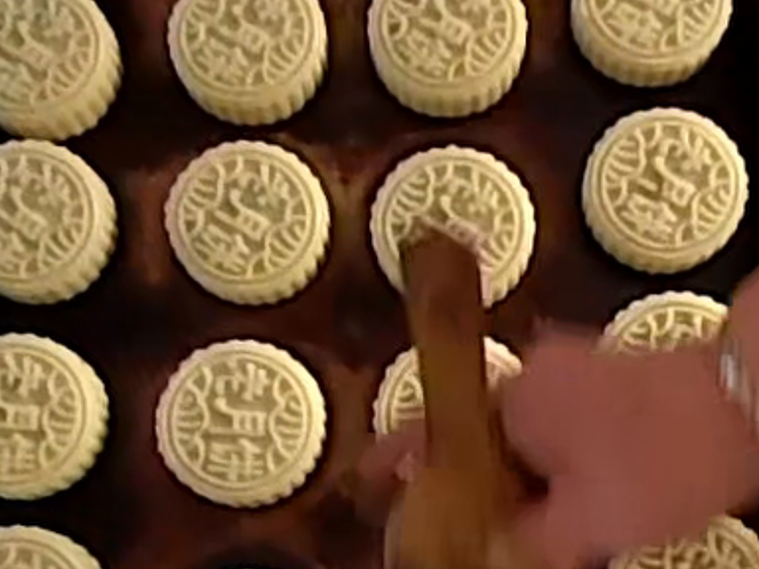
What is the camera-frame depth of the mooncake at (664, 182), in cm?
54.8
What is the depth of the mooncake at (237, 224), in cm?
55.1
